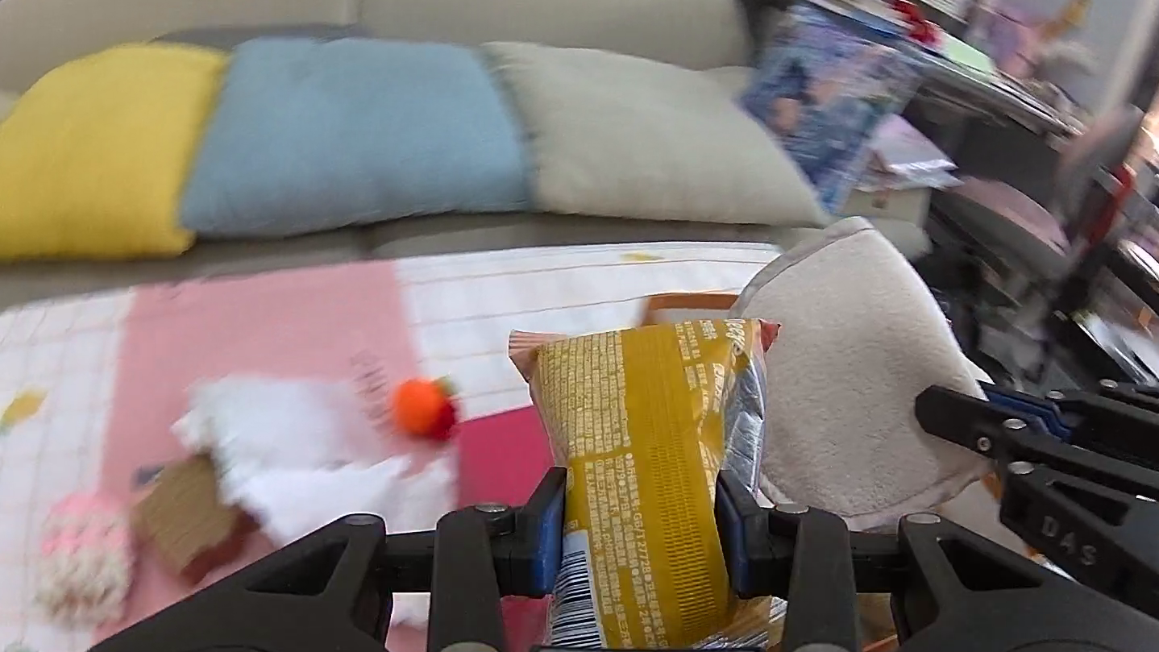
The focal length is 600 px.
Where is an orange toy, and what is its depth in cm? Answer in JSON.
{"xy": [424, 410], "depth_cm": 41.5}
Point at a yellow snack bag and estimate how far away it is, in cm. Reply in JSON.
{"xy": [645, 447], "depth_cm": 13.0}
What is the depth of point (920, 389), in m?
0.20
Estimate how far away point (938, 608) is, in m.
0.06
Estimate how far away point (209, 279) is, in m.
0.49
